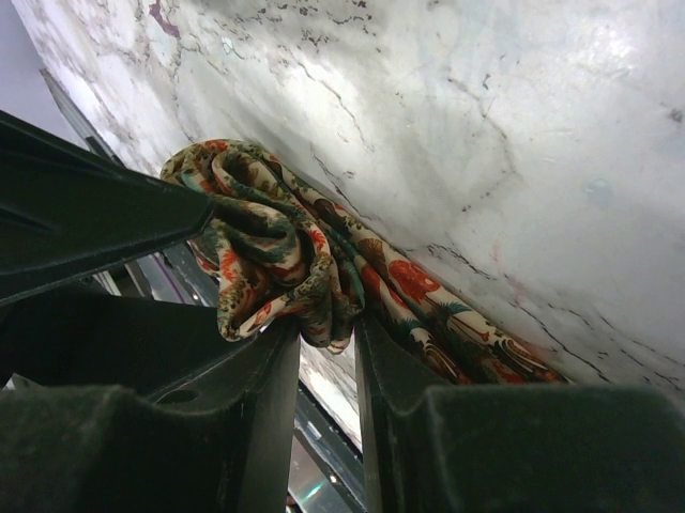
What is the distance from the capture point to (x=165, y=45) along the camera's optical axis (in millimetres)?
184

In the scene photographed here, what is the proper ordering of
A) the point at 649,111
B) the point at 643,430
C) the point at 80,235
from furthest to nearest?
1. the point at 80,235
2. the point at 649,111
3. the point at 643,430

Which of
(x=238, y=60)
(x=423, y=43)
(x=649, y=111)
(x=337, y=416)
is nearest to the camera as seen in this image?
(x=649, y=111)

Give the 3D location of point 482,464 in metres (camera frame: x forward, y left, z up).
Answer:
(0.030, -0.010, -0.015)

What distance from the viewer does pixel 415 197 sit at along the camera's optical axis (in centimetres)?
10.3

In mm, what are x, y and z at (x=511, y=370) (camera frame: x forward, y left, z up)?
(99, -39, -26)

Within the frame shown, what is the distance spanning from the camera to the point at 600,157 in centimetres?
6.5

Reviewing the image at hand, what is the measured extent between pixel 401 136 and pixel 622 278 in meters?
0.053

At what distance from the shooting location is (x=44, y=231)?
0.354 ft

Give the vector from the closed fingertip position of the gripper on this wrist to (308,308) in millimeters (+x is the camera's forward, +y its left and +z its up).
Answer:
(-30, 4, 6)

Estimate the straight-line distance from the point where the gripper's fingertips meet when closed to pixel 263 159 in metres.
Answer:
0.060

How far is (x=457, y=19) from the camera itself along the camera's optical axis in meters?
0.072

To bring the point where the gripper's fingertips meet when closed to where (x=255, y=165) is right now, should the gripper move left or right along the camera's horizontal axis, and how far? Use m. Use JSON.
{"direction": "left", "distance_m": 0.025}

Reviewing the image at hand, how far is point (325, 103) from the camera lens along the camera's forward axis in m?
0.113

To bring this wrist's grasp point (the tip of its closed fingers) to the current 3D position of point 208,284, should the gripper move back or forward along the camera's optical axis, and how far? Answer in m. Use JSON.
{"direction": "forward", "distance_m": 0.253}

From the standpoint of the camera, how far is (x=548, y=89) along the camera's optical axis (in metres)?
0.066

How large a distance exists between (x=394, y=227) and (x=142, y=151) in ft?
0.961

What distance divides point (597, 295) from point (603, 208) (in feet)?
0.058

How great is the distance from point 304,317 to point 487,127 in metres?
0.072

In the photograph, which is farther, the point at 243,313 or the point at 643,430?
the point at 243,313

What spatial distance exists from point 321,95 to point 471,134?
0.049m

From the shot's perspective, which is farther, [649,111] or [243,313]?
[243,313]

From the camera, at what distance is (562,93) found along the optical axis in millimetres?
65

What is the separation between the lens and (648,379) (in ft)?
0.253

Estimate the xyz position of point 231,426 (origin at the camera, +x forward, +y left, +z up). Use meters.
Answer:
(0.060, 0.016, -0.024)

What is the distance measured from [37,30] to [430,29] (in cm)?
58.1
